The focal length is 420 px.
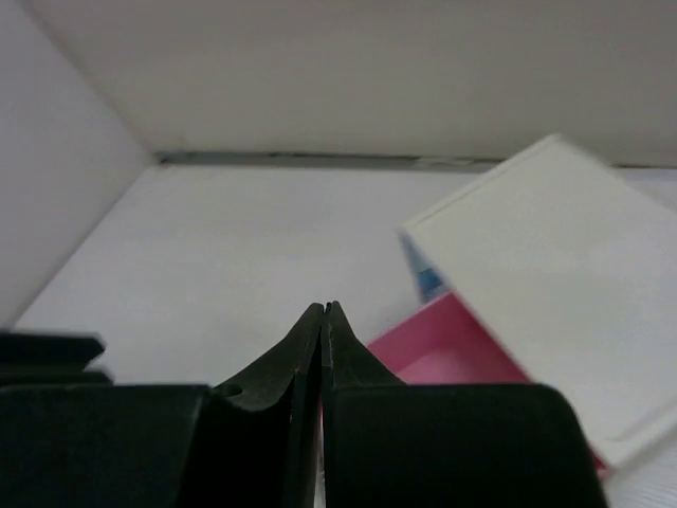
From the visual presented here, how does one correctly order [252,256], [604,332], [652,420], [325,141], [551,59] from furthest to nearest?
[325,141] > [252,256] > [551,59] > [604,332] > [652,420]

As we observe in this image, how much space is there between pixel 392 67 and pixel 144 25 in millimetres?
400

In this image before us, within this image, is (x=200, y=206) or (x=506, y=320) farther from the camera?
(x=200, y=206)

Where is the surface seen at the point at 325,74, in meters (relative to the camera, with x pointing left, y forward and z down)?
(0.022, 0.605, -0.265)

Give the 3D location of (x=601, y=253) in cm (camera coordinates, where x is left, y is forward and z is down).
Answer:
(-18.7, 29.6, -0.3)

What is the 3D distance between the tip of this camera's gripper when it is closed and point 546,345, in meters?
0.187

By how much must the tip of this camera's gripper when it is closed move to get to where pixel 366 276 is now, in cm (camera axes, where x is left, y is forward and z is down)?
(-3.9, 40.0, 0.6)

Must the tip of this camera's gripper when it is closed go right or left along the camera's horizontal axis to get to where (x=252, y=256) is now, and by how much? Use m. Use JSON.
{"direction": "left", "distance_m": 0.129}

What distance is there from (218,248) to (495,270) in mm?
479

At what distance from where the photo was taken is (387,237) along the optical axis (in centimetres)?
57.8

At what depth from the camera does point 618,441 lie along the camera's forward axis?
225 millimetres

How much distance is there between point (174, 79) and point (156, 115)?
12.8 centimetres

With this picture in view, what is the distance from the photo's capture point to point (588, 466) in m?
0.030

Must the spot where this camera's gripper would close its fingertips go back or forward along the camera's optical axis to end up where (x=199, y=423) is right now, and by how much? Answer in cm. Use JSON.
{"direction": "back", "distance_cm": 11.7}

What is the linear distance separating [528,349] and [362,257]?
0.320m

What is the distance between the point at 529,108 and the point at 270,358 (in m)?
0.559

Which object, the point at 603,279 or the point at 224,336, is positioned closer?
the point at 603,279

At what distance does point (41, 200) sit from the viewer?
0.745 metres

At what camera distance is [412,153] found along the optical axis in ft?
2.206

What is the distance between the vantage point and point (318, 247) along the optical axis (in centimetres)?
60.8

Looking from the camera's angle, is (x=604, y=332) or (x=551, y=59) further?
(x=551, y=59)

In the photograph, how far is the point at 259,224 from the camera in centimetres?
68.0

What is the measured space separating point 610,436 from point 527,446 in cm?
25.5

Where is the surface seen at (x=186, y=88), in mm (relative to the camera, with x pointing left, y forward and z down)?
(269, 727, -295)

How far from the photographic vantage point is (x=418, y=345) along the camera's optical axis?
35.2 centimetres

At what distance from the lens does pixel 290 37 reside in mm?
576

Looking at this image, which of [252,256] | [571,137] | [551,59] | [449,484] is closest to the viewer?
[449,484]
